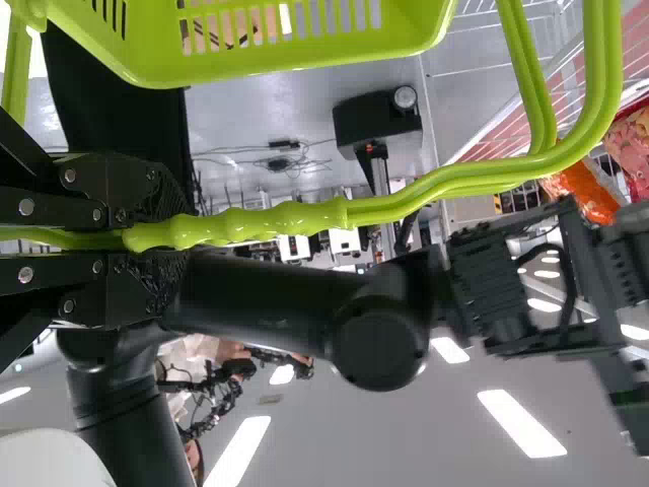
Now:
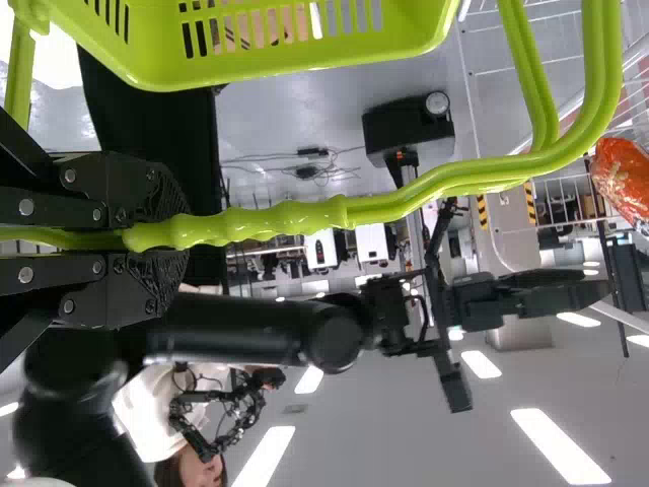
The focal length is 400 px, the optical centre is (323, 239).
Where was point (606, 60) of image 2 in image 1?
moved
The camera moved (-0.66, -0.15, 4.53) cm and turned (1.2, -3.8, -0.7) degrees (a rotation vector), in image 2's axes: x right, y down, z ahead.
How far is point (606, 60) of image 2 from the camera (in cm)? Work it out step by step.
In image 1: it moved, so can't triangulate
Depth ≈ 13.8 cm
